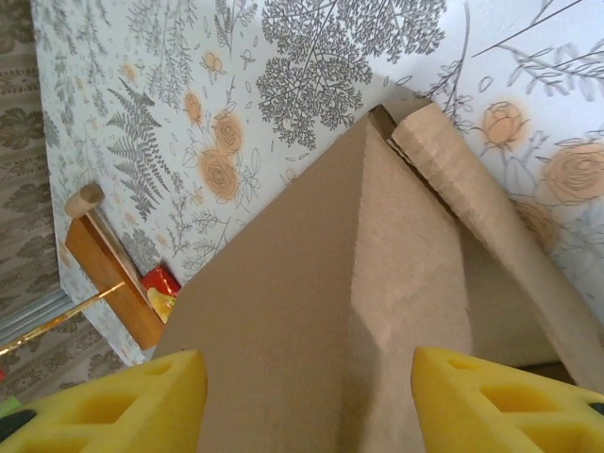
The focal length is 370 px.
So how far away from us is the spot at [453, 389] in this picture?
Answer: about 6.9 cm
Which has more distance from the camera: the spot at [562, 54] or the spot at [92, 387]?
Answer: the spot at [562, 54]
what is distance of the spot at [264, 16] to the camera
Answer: about 21.8 cm
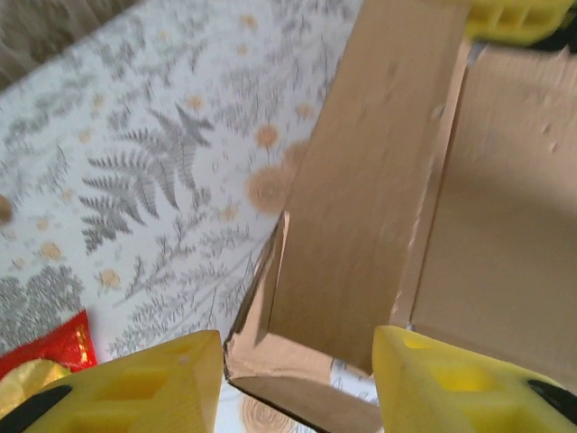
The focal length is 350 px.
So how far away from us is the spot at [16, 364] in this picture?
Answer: about 25.1 cm
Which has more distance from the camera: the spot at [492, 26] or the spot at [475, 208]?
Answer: the spot at [475, 208]
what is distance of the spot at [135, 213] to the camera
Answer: about 30.4 cm
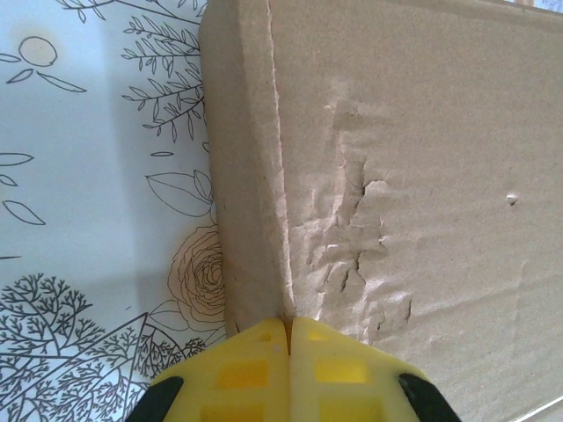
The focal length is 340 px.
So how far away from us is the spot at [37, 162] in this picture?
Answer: about 9.4 cm
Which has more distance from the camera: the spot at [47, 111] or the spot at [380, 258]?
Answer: the spot at [380, 258]
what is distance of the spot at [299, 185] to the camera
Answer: about 10.3 cm
